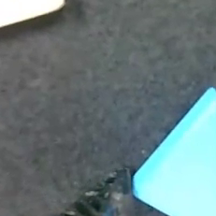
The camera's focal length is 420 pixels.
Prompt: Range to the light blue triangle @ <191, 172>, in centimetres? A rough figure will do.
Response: 11 centimetres

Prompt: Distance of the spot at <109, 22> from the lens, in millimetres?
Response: 104 millimetres

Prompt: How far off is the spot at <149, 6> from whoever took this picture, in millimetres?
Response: 101 millimetres

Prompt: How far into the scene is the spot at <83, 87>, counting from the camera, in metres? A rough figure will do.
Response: 0.11 metres

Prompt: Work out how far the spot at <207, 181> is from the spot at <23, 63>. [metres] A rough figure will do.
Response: 0.06 metres

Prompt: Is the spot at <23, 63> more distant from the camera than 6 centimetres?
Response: Yes

